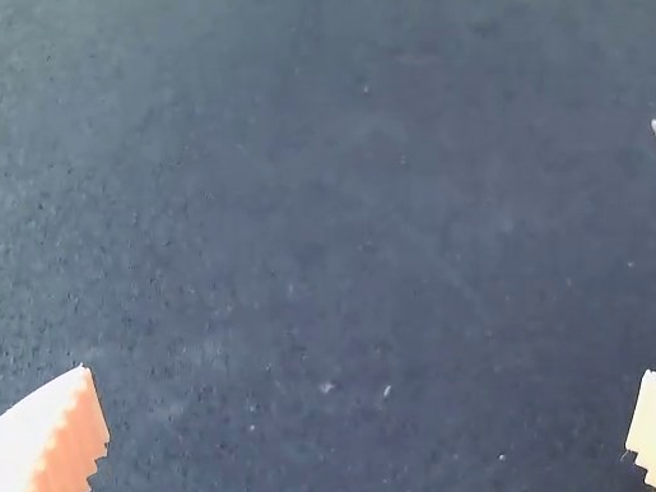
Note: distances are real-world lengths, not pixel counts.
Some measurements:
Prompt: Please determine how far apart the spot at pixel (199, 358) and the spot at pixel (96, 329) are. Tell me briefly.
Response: Approximately 5.2 cm.

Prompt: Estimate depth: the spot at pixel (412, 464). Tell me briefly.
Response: 27.7 cm or so.

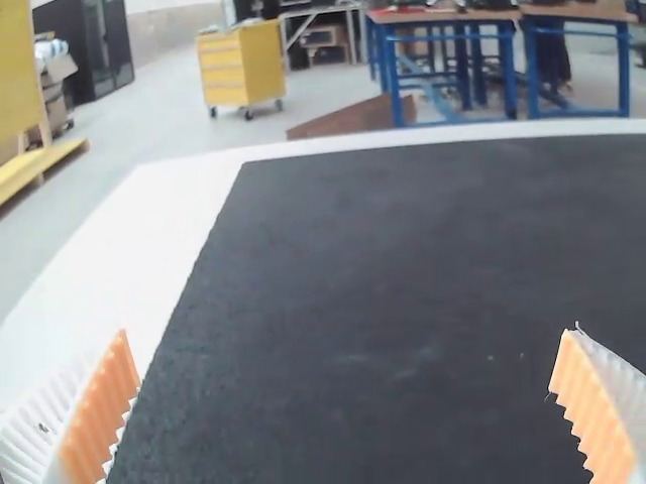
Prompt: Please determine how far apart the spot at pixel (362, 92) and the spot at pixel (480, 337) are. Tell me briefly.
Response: Approximately 447.9 cm.

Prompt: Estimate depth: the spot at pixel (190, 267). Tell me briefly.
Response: 61.9 cm or so.

